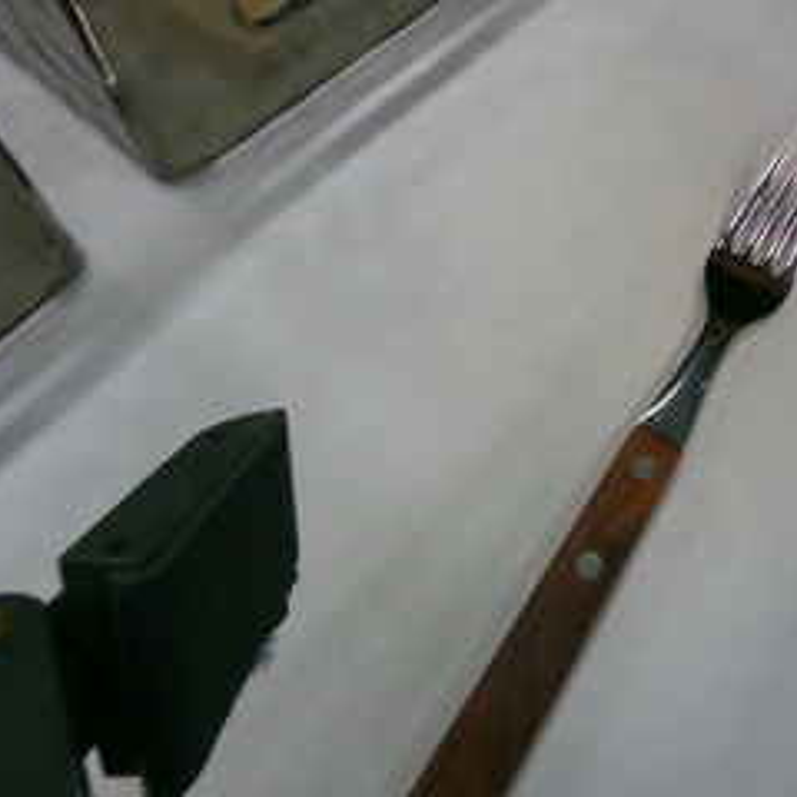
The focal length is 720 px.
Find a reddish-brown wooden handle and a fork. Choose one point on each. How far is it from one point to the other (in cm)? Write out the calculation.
Reddish-brown wooden handle: pixel (483, 748), depth ≈ 14.4 cm
Fork: pixel (762, 250), depth ≈ 20.6 cm
Gap in the image plane ≈ 13.7 cm
Depth gap = 20.6 - 14.4 = 6.2 cm
Total distance = √(gap in the image plane² + depth gap²) = √(13.7² + 6.2²) = 15.0 cm
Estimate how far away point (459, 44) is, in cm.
22.9
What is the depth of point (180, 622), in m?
0.068
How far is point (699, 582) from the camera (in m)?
0.167
